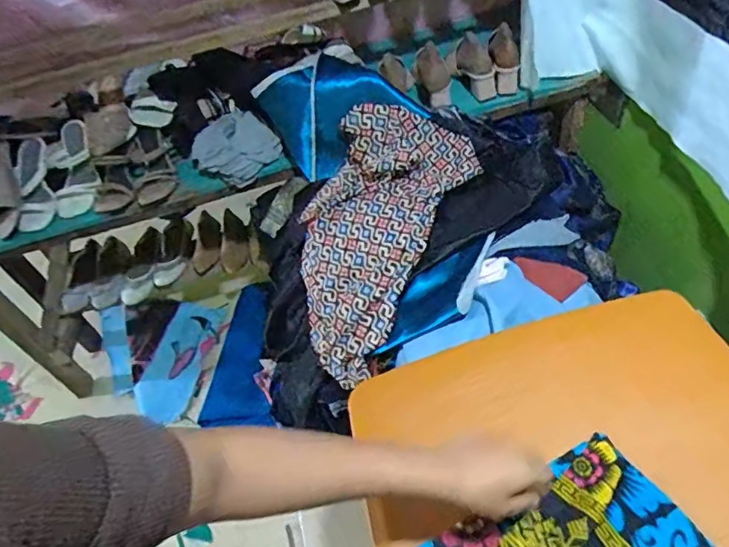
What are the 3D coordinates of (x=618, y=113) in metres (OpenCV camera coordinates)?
(0.595, -0.375, 1.159)

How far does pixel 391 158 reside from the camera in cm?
103.4

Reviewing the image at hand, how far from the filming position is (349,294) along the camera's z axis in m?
0.999

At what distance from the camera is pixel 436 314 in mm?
827

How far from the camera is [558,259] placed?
2.872 ft

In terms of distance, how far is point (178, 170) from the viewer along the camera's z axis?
1.195 meters

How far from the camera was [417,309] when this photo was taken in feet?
2.912

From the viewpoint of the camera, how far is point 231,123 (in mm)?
1175

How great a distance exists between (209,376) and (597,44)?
132.5 centimetres

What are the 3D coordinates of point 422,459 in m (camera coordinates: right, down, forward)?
(0.050, 0.158, 0.437)

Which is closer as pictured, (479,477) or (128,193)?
(479,477)

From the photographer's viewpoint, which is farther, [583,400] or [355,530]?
[355,530]

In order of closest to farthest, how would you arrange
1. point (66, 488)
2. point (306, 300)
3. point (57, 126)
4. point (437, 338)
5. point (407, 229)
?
point (66, 488)
point (437, 338)
point (407, 229)
point (306, 300)
point (57, 126)

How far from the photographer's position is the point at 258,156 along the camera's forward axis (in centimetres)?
113.8

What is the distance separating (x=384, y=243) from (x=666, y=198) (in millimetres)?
724

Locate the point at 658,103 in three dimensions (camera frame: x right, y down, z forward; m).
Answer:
(0.591, -0.342, 0.991)

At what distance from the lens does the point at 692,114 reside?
904 millimetres

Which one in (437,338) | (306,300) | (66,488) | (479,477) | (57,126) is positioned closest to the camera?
(66,488)

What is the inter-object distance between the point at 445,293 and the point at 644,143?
69.4 cm

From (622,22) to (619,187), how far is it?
0.388 meters

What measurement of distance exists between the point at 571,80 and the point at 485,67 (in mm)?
196

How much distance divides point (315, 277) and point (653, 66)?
79.5cm

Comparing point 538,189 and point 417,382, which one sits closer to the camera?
point 417,382
